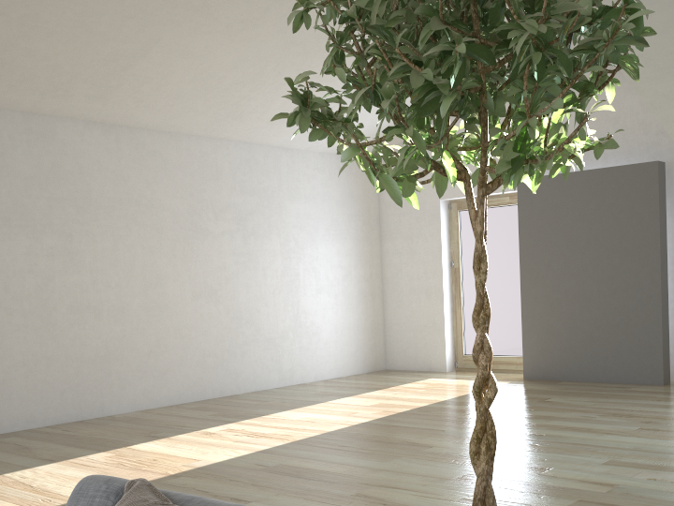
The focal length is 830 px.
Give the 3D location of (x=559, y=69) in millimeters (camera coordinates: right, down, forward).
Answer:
(411, -336, 1550)

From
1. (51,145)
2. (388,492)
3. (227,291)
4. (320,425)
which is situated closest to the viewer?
(388,492)

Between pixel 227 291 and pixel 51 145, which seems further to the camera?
pixel 227 291

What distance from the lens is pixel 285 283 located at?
31.9 feet

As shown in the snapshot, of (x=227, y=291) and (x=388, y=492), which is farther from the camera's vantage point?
(x=227, y=291)

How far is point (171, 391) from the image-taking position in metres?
8.46

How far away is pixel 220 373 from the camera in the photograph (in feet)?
29.3

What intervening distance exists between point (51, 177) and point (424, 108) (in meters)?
6.70

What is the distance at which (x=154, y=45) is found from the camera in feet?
23.8

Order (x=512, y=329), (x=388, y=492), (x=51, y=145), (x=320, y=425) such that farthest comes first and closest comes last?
(x=512, y=329), (x=51, y=145), (x=320, y=425), (x=388, y=492)

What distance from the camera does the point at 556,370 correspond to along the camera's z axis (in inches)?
351

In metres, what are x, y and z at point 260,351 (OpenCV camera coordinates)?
(-0.86, 1.12, 9.36)

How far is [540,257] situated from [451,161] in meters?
7.66

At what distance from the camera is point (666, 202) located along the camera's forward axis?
27.3ft

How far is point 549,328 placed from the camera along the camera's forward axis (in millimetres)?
8976

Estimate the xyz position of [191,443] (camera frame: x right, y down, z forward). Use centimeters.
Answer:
(-110, 144, 623)

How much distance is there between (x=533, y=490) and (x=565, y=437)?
5.01ft

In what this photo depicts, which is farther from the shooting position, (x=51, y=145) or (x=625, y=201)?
(x=625, y=201)

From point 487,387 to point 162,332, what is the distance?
275 inches

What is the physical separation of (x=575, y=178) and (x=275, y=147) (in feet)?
11.1

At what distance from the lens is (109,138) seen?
321 inches

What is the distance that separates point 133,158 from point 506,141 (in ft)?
23.3

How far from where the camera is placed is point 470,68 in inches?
65.6
